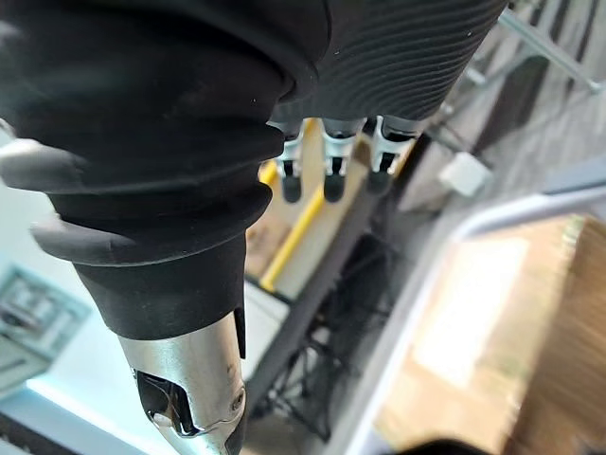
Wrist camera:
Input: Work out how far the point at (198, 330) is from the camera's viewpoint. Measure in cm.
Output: 7.0 cm
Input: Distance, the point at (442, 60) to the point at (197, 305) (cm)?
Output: 8.8 cm
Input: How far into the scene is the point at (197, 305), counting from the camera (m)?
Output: 0.067 m
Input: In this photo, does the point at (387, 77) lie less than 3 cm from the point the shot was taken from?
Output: No
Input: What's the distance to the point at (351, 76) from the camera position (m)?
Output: 0.074 m
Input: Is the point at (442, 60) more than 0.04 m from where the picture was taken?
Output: Yes
